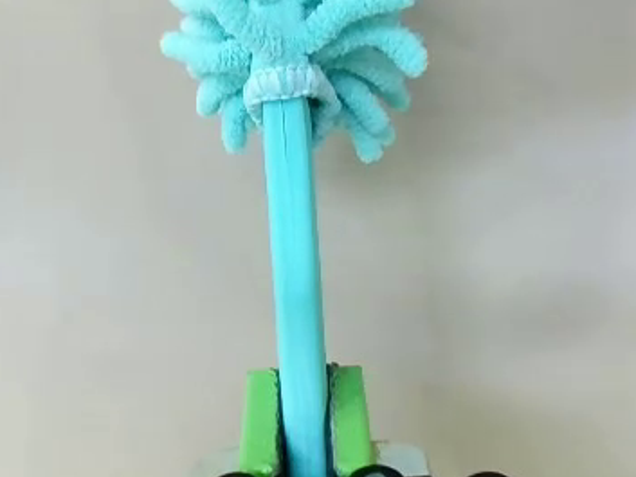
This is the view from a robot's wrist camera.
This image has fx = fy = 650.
<question>Compute the depth of the spot at (590,189) in camera coordinates.</question>
<answer>~23.8 cm</answer>
<question>Report the depth value at the spot at (53,186).</question>
<answer>~34.2 cm</answer>
<question>Which is nearer to the camera, would you say: the spot at (121,101) or the spot at (438,188)?</question>
<answer>The spot at (438,188)</answer>
<question>How far away from the viewer does the spot at (307,351) sit?</question>
<answer>~13.1 cm</answer>
<question>How far away does the spot at (444,216) sit from the point where this was shot?</question>
<answer>~25.9 cm</answer>
